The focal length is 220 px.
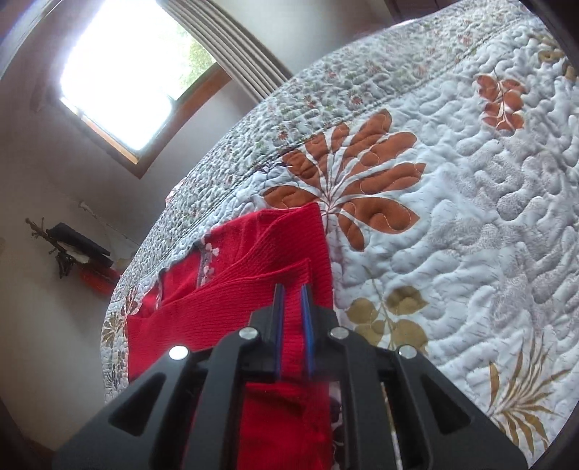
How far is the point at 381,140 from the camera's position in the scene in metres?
0.18

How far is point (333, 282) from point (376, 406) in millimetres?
118

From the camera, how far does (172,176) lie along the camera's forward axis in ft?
6.37

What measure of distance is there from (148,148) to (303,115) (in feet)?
6.91

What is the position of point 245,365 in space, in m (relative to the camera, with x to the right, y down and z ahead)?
(-0.016, 0.045, 0.068)

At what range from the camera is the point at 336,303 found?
0.15m

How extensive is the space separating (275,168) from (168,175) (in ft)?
7.03

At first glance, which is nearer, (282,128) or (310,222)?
(310,222)

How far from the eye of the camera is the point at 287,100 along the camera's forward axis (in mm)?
275

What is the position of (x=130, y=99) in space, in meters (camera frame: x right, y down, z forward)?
(-1.489, -1.274, 1.342)

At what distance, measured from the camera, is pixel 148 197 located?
2.05 metres

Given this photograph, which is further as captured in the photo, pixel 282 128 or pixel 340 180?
pixel 282 128

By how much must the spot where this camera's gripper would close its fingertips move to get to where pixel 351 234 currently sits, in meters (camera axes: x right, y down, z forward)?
(0.045, -0.039, 0.038)

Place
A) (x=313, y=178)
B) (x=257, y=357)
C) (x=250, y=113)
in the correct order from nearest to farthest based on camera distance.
1. (x=257, y=357)
2. (x=313, y=178)
3. (x=250, y=113)

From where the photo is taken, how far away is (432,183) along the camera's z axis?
140mm

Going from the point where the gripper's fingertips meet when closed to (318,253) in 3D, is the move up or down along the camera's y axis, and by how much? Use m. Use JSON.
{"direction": "up", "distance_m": 0.025}

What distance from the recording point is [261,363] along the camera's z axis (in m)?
0.07

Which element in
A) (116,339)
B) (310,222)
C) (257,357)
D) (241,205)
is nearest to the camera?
(257,357)

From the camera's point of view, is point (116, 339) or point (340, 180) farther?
point (116, 339)

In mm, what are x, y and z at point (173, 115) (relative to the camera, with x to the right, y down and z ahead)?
(-1032, -1066, 1537)

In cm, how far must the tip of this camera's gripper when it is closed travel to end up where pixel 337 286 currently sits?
4.4

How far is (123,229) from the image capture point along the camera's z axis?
2.26 meters

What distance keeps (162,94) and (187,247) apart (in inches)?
77.14

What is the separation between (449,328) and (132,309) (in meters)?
0.60

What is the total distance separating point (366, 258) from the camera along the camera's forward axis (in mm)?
152

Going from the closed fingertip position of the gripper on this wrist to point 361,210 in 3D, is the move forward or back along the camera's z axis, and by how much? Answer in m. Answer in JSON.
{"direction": "forward", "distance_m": 0.039}

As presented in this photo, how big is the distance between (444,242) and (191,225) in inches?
13.82
